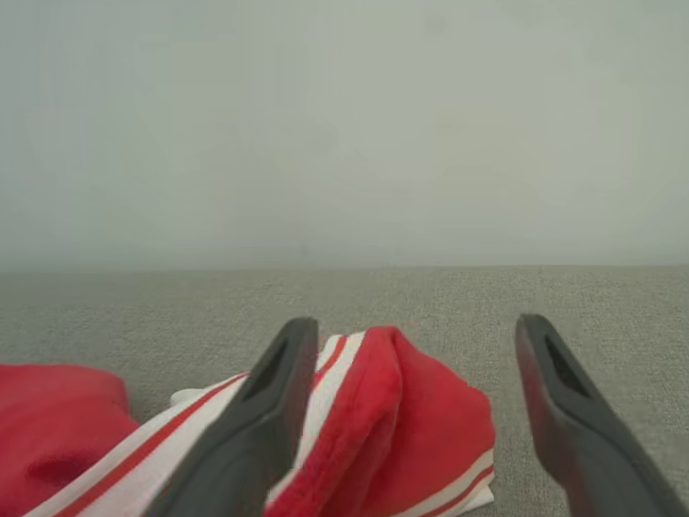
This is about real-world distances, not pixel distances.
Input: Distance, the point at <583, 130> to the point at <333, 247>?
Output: 23.9 cm.
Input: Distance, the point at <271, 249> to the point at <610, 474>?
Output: 43.9 cm.
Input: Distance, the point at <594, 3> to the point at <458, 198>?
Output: 17.6 cm.
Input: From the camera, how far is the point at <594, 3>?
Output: 33.0 cm.
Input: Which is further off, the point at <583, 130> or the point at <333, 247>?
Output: The point at <333, 247>.
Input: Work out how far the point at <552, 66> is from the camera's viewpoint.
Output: 35.7 cm.
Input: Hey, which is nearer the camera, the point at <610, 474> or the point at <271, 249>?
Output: The point at <610, 474>.
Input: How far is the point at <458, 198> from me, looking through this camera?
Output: 42.6 cm.
